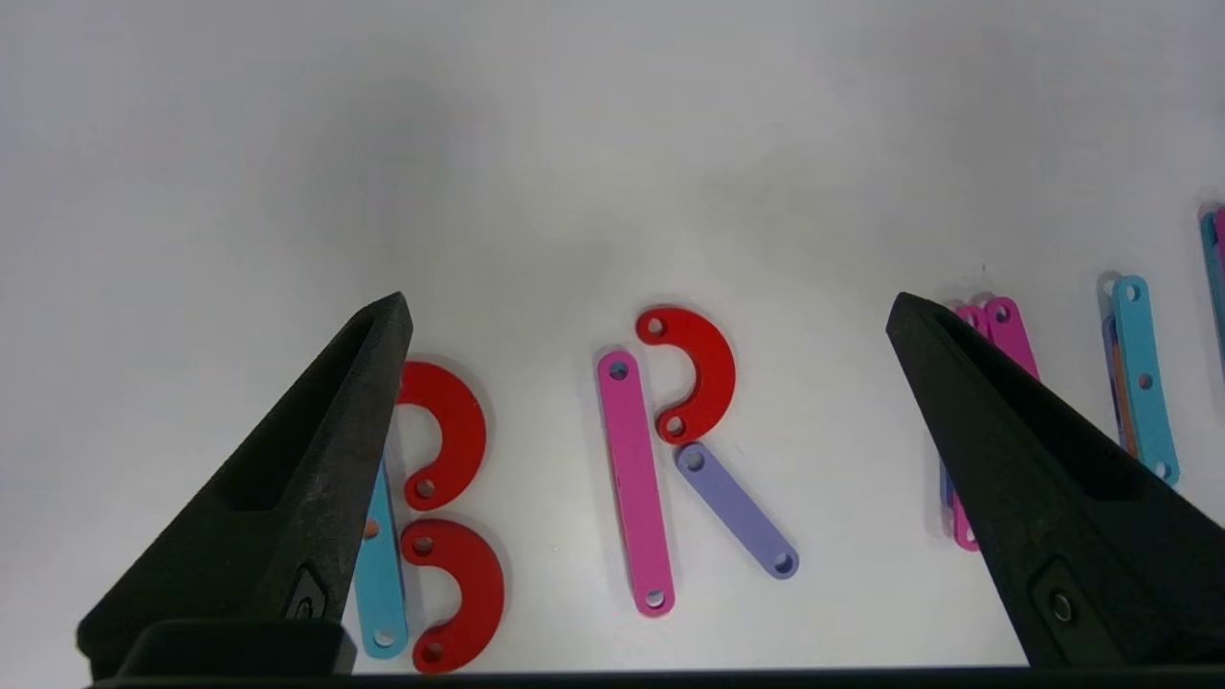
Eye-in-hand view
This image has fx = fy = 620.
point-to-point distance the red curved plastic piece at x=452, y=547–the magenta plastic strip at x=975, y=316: 29.4 cm
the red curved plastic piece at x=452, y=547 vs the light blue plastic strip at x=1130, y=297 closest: the red curved plastic piece
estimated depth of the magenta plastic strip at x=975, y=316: 32.7 cm
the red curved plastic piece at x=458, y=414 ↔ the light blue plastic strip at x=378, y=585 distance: 8.4 cm
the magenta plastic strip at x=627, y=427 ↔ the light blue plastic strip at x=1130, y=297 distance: 29.7 cm
